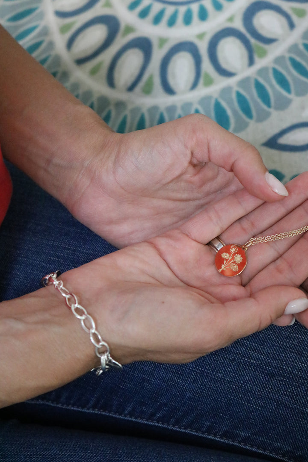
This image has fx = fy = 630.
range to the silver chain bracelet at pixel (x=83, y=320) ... 316 millimetres
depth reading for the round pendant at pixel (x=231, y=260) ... 338 millimetres
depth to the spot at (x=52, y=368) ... 309 millimetres
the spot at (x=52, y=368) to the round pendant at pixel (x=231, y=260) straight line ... 109 millimetres
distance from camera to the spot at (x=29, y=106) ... 378 millimetres
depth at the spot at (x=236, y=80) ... 471 millimetres
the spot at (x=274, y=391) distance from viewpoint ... 318 millimetres
